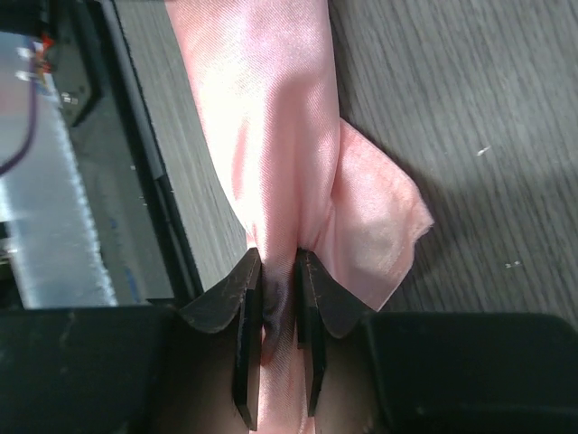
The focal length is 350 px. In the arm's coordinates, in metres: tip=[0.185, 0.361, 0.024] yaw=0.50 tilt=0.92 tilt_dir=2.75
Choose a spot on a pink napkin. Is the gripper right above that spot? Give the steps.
Pink napkin: at (305, 183)
Spot straight below the gripper: (301, 252)
Gap right in the image: about 0.017 m
Gap up in the image: about 0.034 m
Image right, in the arm's axes = (cos(yaw), sin(yaw)) = (cos(0.50), sin(0.50)) = (0.878, 0.479)
Image up, in the arm's axes = (-sin(yaw), cos(yaw)) = (-0.479, 0.878)
Move = gap right * image right + gap up * image up = 0.017 * (0.878, 0.479) + 0.034 * (-0.479, 0.878) = (-0.001, 0.038) m
New position = tip + move = (0.185, 0.361) + (-0.001, 0.038) = (0.184, 0.399) m
Distance to move = sqrt((-0.001)^2 + 0.038^2) = 0.038 m
Lined up (within 0.02 m)? 0.038 >= 0.02, so no
